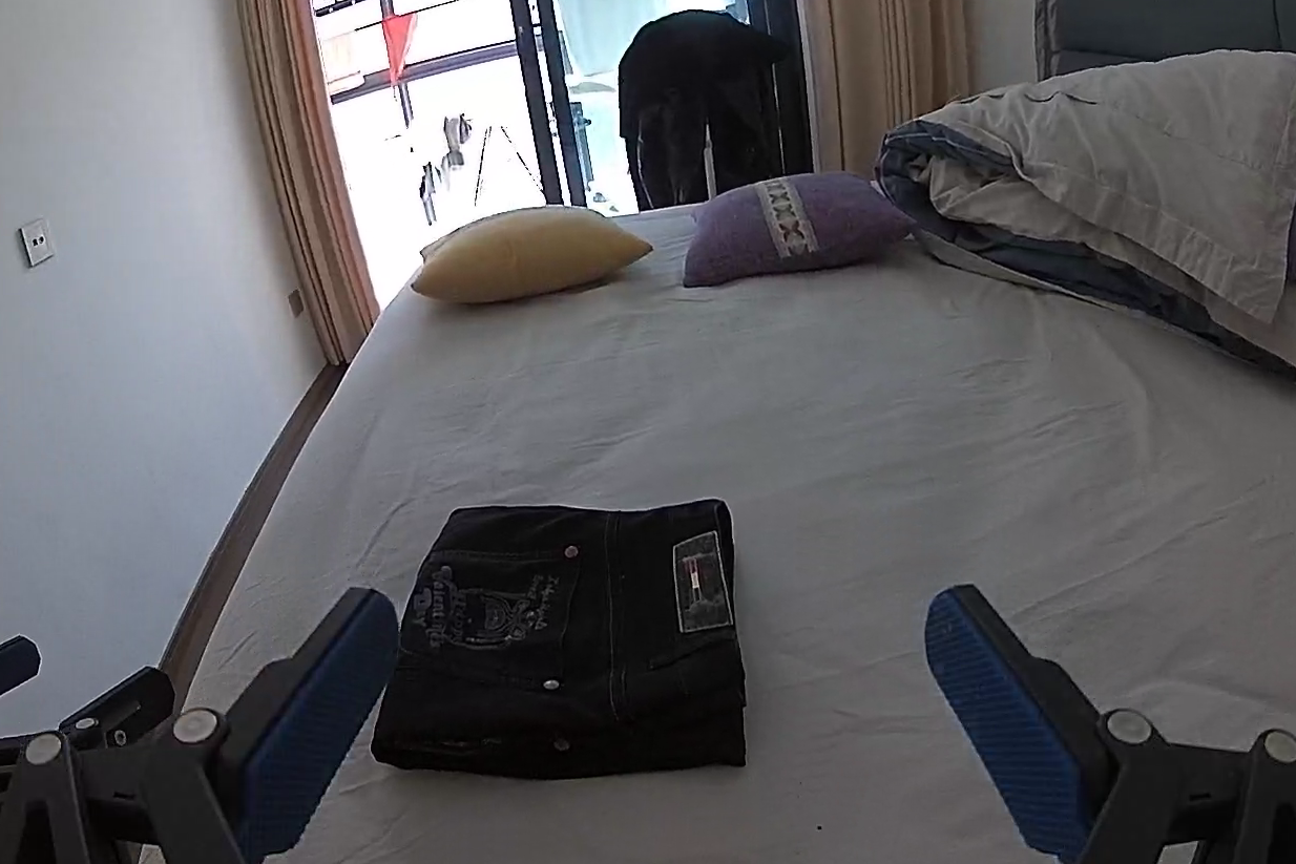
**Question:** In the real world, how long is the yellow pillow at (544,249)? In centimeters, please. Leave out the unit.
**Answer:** 39.2

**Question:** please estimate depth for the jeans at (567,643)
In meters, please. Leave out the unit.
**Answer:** 0.413

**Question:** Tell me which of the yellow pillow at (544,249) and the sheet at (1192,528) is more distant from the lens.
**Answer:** yellow pillow

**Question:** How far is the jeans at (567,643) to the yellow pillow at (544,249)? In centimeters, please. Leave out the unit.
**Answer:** 82.1

